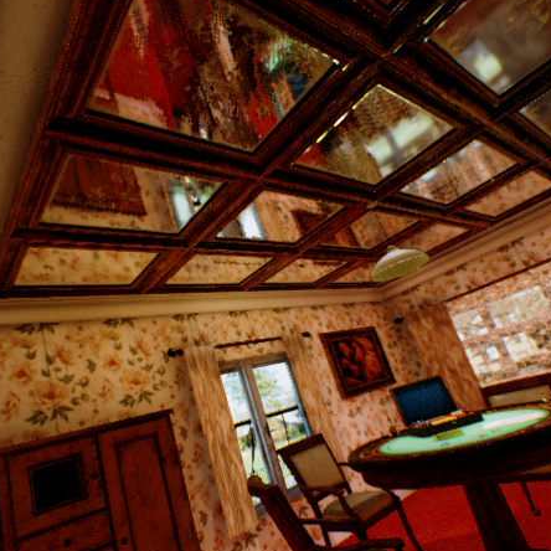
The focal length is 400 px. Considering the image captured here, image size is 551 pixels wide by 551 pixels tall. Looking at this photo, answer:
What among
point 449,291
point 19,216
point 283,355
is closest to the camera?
point 19,216

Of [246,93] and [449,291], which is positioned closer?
[246,93]

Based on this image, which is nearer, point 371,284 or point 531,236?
point 531,236

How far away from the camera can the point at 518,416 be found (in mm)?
2907

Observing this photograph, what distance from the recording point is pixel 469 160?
12.3ft

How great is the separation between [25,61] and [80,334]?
105 inches

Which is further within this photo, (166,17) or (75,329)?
(75,329)

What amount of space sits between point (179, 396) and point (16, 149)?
288cm

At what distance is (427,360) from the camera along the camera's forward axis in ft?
22.7

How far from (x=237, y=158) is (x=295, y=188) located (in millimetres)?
657

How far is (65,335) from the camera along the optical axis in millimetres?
3515

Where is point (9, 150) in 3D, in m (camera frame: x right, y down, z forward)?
(-1.34, -0.62, 1.89)

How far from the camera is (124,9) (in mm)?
1475

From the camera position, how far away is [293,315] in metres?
5.80

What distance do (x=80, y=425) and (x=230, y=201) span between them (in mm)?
2347

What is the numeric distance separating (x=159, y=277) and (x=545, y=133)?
3.59 m

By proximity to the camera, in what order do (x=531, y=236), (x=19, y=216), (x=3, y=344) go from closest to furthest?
(x=19, y=216) → (x=3, y=344) → (x=531, y=236)

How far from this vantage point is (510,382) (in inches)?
170

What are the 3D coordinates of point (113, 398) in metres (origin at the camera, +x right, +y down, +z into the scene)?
(-1.55, 1.18, 3.56)

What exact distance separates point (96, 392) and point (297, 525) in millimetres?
2316

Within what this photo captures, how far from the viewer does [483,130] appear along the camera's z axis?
3300mm

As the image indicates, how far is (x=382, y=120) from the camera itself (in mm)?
2746

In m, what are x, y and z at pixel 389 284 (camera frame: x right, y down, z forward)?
(1.98, 0.19, 7.40)
